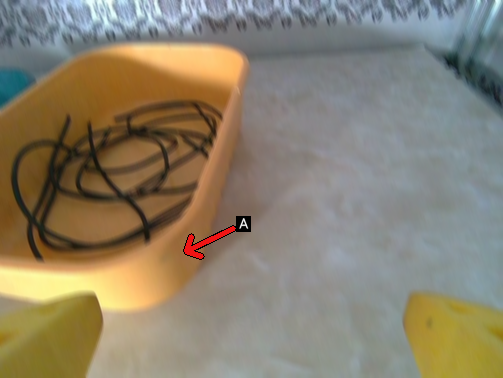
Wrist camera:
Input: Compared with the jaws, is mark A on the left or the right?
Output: left
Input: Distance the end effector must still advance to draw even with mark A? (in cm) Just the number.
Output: 6.2
